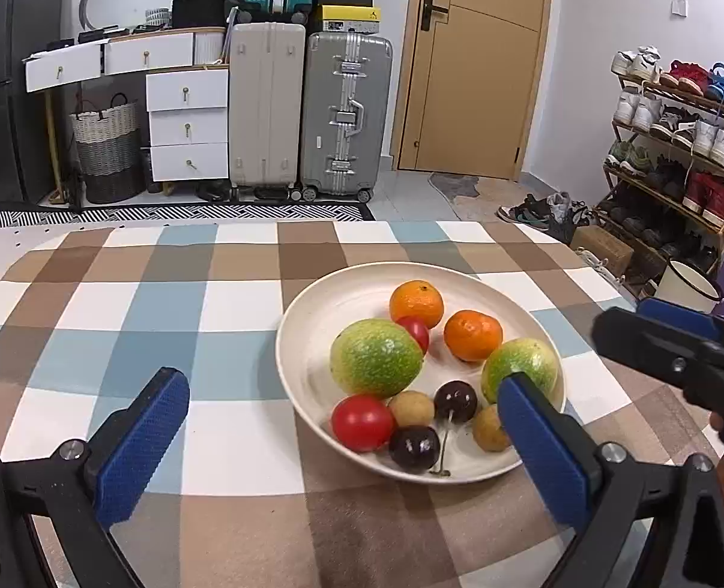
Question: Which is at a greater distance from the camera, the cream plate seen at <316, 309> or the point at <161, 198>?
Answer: The point at <161, 198>.

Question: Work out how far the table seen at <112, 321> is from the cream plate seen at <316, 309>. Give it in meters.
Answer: 0.165 m.

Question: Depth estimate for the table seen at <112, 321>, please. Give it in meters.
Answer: 0.243 m.

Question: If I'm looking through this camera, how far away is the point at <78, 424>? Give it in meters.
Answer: 0.167 m.

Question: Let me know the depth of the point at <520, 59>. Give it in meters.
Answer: 1.783 m.

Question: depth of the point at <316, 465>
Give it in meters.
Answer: 0.186 m.

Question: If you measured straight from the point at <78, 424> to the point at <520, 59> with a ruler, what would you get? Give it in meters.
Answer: 2.496 m.

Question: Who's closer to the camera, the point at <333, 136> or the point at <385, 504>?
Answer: The point at <385, 504>.

